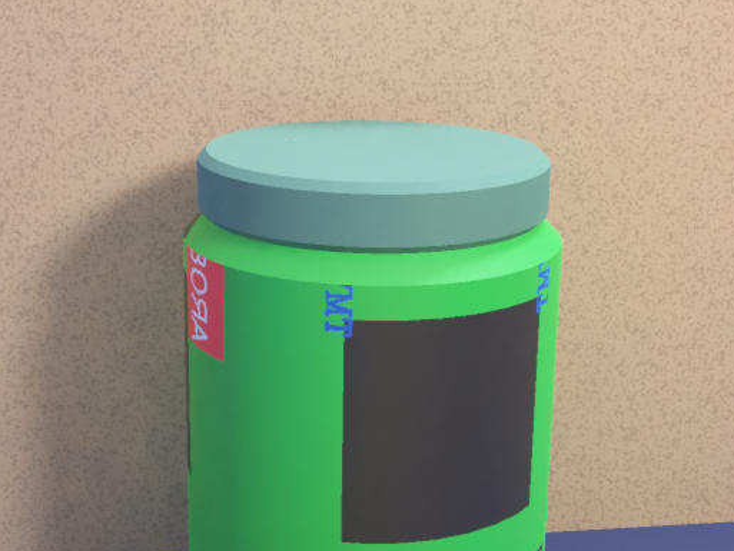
**Question:** Estimate how far from the lens pixel x=36, y=201 is.
**Answer:** Depth: 0.326 metres.

**Question:** Guess how far the jar @ x=369, y=391 is from the lens.
**Answer:** 0.256 metres, roughly.

**Question:** checking depth order, pixel x=498, y=289 or pixel x=55, y=192 nearer the camera?
**Answer:** pixel x=498, y=289

**Question:** Report the depth value at pixel x=512, y=411.
**Answer:** It's roughly 0.271 metres from the lens.

**Question:** Measure how far pixel x=498, y=289 and the jar @ x=369, y=391 are from each other.
**Answer:** Close to 0.034 metres.

**Question:** Please tell me the depth of pixel x=329, y=16 as seen from the camera.
**Answer:** Pixel x=329, y=16 sits about 0.326 metres away.

